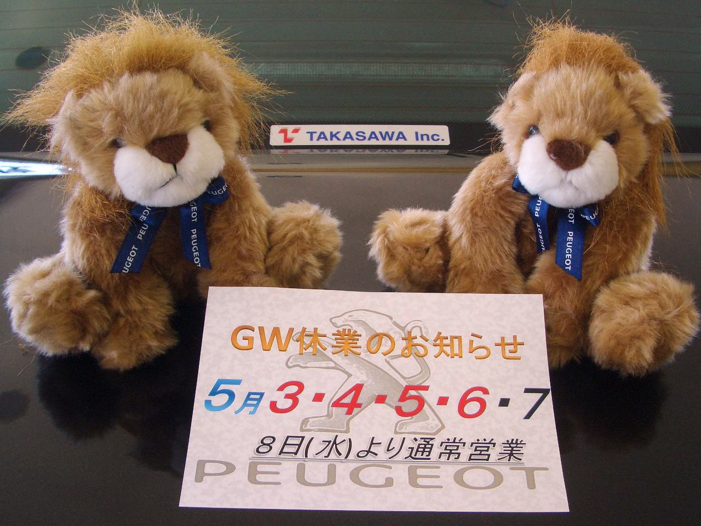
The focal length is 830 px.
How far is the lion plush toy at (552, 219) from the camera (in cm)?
46.1
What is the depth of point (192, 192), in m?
0.388
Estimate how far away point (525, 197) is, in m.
0.388
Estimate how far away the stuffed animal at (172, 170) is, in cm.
46.1
